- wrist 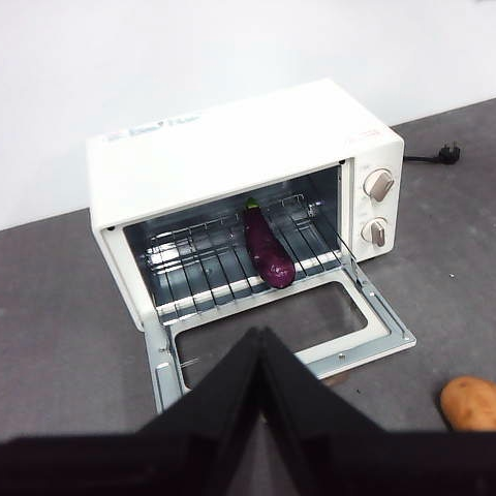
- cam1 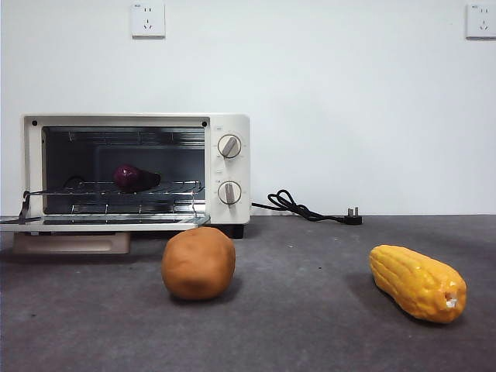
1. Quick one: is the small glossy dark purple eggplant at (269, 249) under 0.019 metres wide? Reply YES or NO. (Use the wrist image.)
NO
